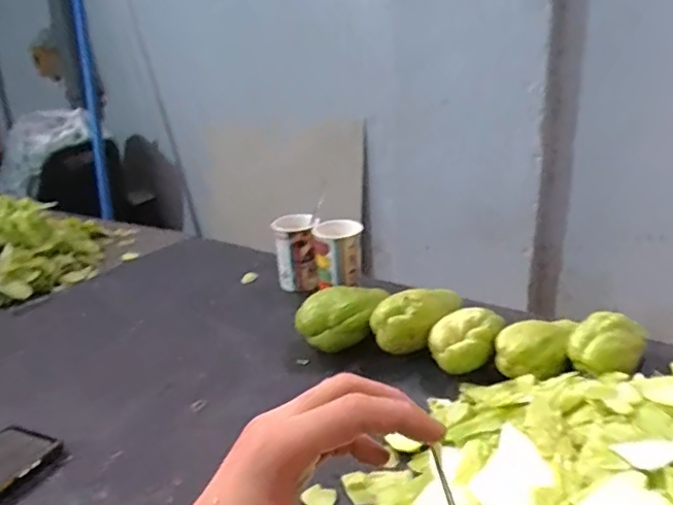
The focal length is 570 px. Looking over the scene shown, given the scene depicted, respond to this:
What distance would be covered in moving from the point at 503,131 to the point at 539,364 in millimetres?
832

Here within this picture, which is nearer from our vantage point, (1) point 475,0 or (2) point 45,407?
(2) point 45,407

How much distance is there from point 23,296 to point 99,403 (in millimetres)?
351

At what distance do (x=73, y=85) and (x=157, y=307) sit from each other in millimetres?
1927

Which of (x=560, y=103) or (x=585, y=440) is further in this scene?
(x=560, y=103)

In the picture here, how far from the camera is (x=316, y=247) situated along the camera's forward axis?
2.945 ft

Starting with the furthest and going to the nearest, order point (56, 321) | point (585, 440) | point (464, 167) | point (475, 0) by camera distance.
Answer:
point (464, 167) > point (475, 0) > point (56, 321) > point (585, 440)

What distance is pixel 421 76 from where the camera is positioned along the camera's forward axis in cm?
140.2

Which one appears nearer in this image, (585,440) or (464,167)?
(585,440)

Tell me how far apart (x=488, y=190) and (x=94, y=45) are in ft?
5.53

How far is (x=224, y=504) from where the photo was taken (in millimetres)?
240

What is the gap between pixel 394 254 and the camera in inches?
64.94

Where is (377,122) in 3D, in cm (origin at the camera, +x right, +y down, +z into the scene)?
(11.2, -35.3, 154.5)

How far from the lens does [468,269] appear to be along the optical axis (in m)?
1.49

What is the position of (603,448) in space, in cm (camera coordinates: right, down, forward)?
(21.8, 16.0, 46.6)

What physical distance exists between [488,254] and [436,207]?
0.19 m

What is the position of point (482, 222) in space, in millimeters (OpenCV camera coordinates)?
(367, -76, 1434)

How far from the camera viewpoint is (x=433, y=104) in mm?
1415

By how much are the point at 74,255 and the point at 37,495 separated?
26.01 inches

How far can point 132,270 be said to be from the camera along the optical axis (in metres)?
1.04

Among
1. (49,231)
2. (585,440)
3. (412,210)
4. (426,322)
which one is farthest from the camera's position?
(412,210)

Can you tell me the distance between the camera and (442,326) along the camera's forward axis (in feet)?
2.24

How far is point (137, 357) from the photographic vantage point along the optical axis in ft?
2.65
